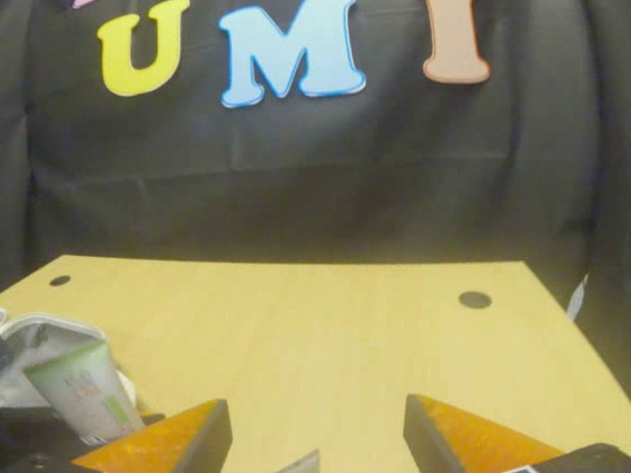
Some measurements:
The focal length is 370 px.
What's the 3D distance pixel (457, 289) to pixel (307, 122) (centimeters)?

About 47.7 cm, straight-line.

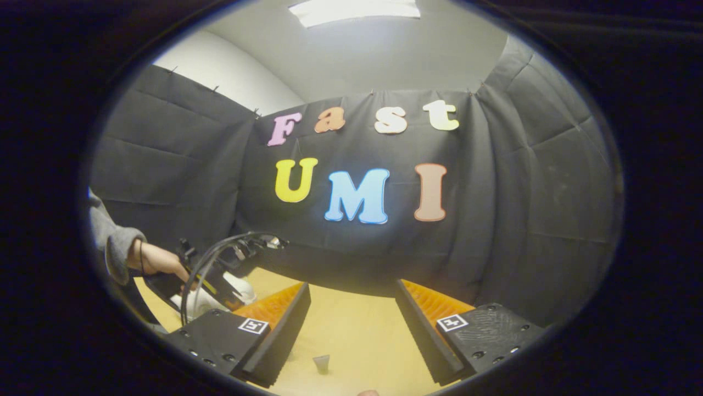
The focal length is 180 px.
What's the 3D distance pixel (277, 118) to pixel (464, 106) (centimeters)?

About 140.0 cm, straight-line.

